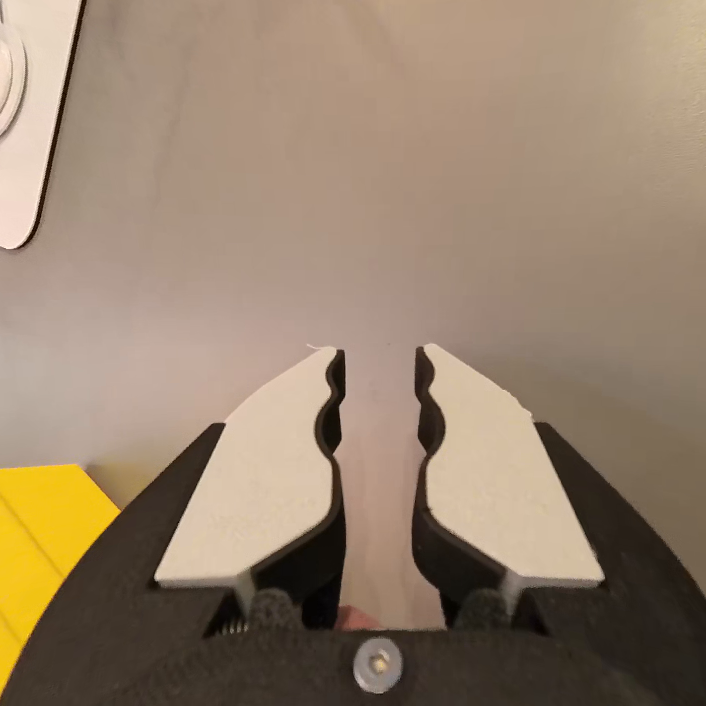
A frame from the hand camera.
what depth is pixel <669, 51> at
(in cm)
approximately 14.2 centimeters
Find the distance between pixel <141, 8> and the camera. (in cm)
approximately 28.1 centimeters
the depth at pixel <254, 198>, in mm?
approximately 226 millimeters
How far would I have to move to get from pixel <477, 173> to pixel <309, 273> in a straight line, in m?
approximately 0.088 meters
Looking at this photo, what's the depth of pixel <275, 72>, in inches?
approximately 8.9 inches
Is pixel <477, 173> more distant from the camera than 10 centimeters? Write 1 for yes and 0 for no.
1
